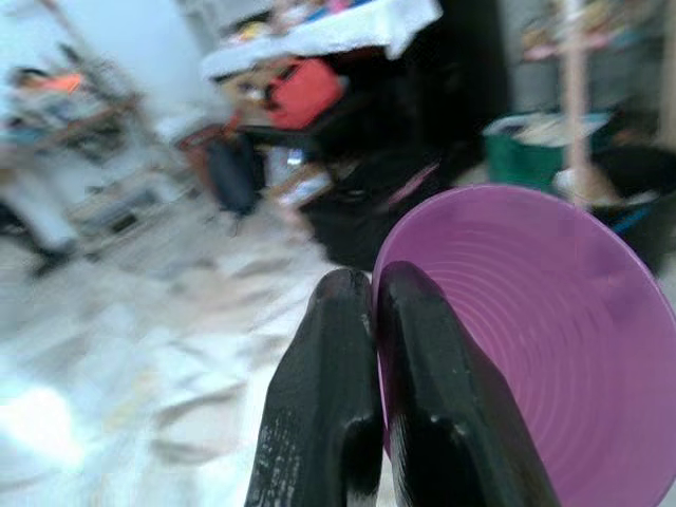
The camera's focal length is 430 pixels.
Depth of the purple plastic cup at x=528, y=348 from the viewer, in centimetres? Reply in plain English.
Maybe 13.0 cm.
Depth of the spot at pixel x=475, y=267 from the viewer, in centimetres? Reply in plain English.
Maybe 13.1 cm.
Depth of the spot at pixel x=494, y=259 from the viewer, in centimetres? Reply in plain English.
Maybe 12.8 cm.
Depth of the spot at pixel x=456, y=288 from the viewer, in centimetres? Reply in plain English.
Maybe 13.7 cm.
Depth of the spot at pixel x=589, y=365 from the viewer, in centimetres? Reply in plain English.
Maybe 11.4 cm.
